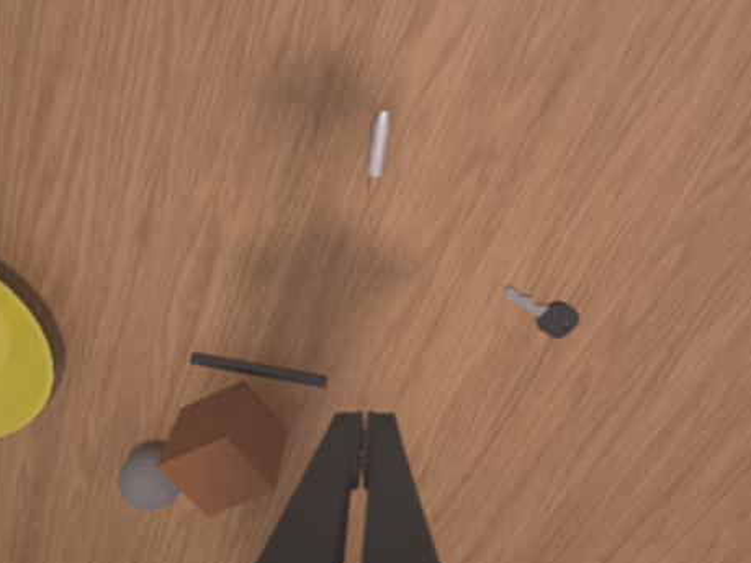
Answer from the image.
How far away from the fingertips is the key at (547, 313)?
[A] 27.3 inches
[B] 17.3 inches
[C] 11.0 inches

C

Where does the cube sit laterally compared with the fingertips?
[A] left 3.9 inches
[B] right 3.9 inches

A

Work out where to send the fingers, relative to themselves, to reach the ball.
[A] left 6.2 inches; down 9.3 inches; forward 7.8 inches
[B] right 6.2 inches; down 9.3 inches; forward 7.8 inches
[C] left 6.2 inches; up 9.3 inches; forward 7.8 inches
[D] right 6.2 inches; up 9.3 inches; forward 7.8 inches

A

Moving forward 3 inches along where it's aimed, does the hand stay short of the cube?
[A] No
[B] Yes

B

